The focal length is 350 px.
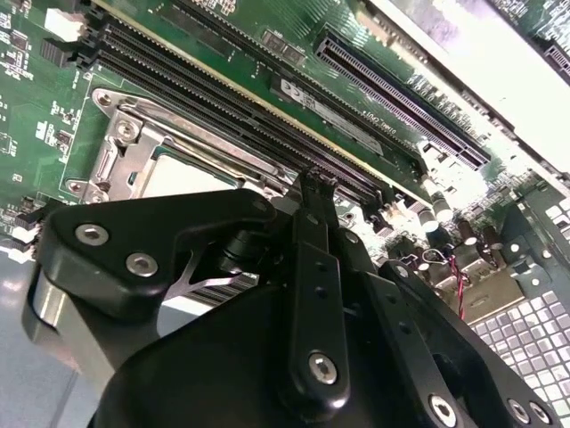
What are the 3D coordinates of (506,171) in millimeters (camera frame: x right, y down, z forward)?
(106, -19, 166)

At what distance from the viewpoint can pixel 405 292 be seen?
11.1 cm

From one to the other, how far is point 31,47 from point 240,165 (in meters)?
0.090

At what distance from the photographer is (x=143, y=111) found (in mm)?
143

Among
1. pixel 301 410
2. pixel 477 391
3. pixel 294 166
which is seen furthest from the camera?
pixel 294 166

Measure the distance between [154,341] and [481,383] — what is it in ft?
0.249

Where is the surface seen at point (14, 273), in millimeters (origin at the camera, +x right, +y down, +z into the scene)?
(-150, 35, 194)

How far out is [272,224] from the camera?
115 millimetres

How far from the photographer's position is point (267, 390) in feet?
0.209

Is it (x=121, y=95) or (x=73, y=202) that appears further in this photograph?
(x=73, y=202)

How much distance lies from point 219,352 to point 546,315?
16.9 cm

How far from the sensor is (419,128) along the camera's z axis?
14.1 centimetres

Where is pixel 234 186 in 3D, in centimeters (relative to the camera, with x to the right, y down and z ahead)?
(-2.3, -1.1, 16.3)

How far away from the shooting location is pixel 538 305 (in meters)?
0.169

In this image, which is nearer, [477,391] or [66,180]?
[477,391]

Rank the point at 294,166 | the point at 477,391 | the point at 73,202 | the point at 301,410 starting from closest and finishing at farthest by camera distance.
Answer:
the point at 301,410
the point at 477,391
the point at 294,166
the point at 73,202

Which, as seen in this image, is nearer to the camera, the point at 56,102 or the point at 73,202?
the point at 56,102

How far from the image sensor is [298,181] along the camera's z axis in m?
0.150

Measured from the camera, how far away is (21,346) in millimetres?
176

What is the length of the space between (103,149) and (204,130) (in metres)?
0.046

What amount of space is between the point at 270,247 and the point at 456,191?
0.364 ft

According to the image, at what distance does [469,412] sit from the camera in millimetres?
82

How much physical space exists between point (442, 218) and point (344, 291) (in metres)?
0.095
